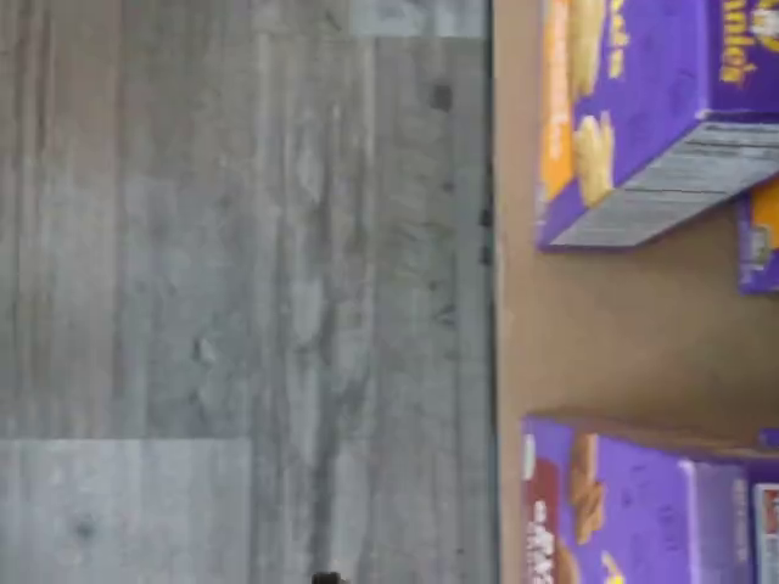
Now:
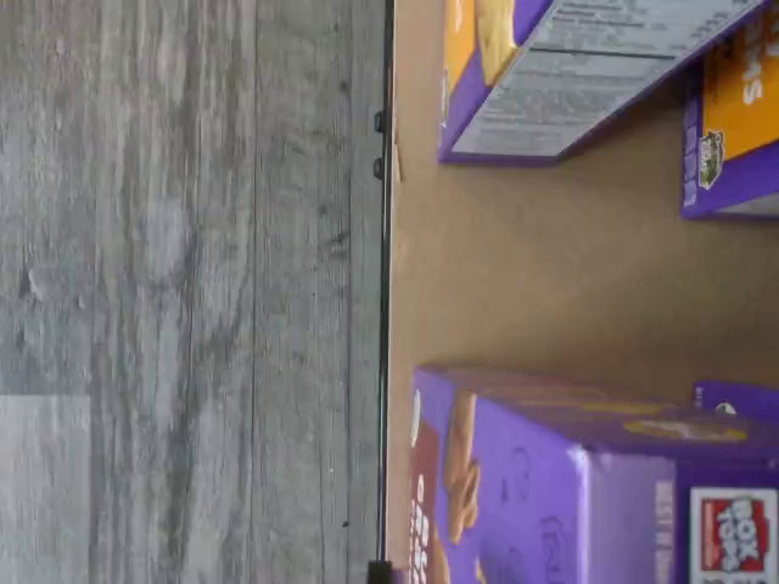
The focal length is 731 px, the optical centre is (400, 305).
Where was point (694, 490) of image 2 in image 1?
[758, 485]
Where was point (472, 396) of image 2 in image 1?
[592, 435]
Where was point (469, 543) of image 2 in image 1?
[596, 541]
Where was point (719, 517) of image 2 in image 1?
[774, 501]
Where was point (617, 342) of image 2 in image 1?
[689, 393]
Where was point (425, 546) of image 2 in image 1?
[549, 555]
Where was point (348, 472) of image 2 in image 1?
[459, 505]
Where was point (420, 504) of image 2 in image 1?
[541, 523]
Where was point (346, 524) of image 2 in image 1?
[460, 552]
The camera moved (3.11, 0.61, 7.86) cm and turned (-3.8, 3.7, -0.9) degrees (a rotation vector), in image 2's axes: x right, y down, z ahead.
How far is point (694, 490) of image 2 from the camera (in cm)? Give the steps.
Same point in image 1: (758, 485)
Lens distortion: small
Without the rotation = (758, 485) rotated by (3.8, -3.7, 0.9) degrees = (694, 435)
Shift in y = 435 - 490 = -55 px
Pixels from centre = 435 - 305 = 130 px
Depth = (focal length · move down - pixels from centre · move ahead) / shift = (731 · 0.61 - 130 · 7.86) / (-55) = (445.91 - 1021.8) / (-55) = -575.89 / (-55) = 10.5 cm
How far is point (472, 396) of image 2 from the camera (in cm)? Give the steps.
Same point in image 1: (592, 435)
Lens distortion: small
Without the rotation = (592, 435) rotated by (3.8, -3.7, 0.9) degrees = (539, 387)
Shift in x = 539 - 472 = 67 px
Pixels from centre = 539 - 400 = 139 px
Depth = (focal length · move right - pixels from centre · move ahead) / shift = (731 · 3.11 - 139 · 7.86) / 67 = (2273.41 - 1092.54) / 67 = 1180.87 / 67 = 17.6 cm
